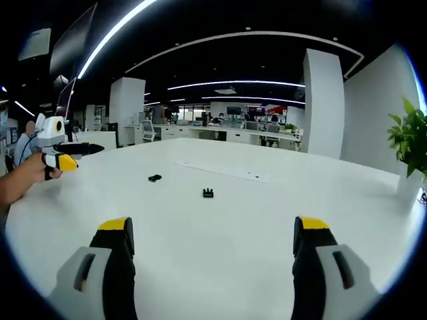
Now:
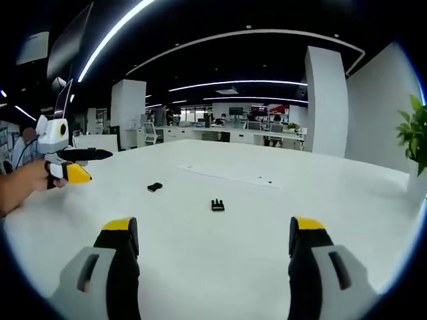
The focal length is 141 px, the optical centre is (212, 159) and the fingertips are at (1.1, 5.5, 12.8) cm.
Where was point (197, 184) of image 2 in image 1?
[193, 177]
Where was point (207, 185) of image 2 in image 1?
[202, 179]
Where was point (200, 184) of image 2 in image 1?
[196, 177]
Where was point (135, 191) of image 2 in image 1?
[136, 182]
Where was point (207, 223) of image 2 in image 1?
[203, 216]
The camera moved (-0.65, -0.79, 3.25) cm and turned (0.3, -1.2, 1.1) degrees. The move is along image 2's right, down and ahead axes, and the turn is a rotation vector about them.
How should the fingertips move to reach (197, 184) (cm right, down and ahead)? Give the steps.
Same point in image 1: (193, 177)
Lens distortion: small
With the camera's turn undone = (193, 177) rotated by (-0.3, 1.2, -1.1) degrees = (196, 178)
Disparity in y = 178 - 184 = -6 px, too small to triangulate
Estimated depth ≈ 30.0 cm
Right of the camera = (x - centre x) × depth / focal length = (197 - 212) × 30.0 / 141 = -3.2 cm
Down from the camera = (y - centre y) × depth / focal length = (184 - 159) × 30.0 / 141 = 5.3 cm
Offset = (right, down, depth) - fingertips = (-3.2, 5.3, 30.0) - (1.1, 5.5, 12.8) = (-4.3, -0.2, 17.2) cm
Between the fingers? no
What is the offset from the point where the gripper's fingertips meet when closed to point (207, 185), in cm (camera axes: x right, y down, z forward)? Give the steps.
Same point in image 1: (202, 179)
Lens distortion: small
With the camera's turn undone = (202, 179) rotated by (-0.3, 1.2, -1.1) degrees = (205, 180)
Disparity in y = 180 - 185 = -5 px, too small to triangulate
Estimated depth ≈ 29.6 cm
Right of the camera ≈ -1.0 cm
Down from the camera ≈ 5.6 cm
Offset = (right, down, depth) - fingertips = (-1.0, 5.6, 29.6) - (1.1, 5.5, 12.8) = (-2.1, 0.1, 16.8) cm
Between the fingers? no
